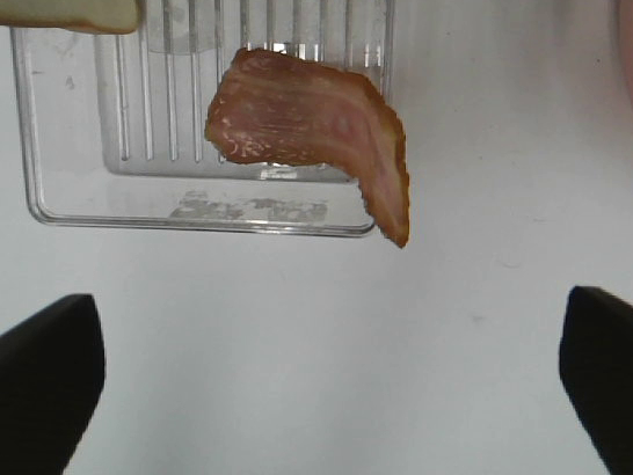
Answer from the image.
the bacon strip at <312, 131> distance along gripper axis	13.5 centimeters
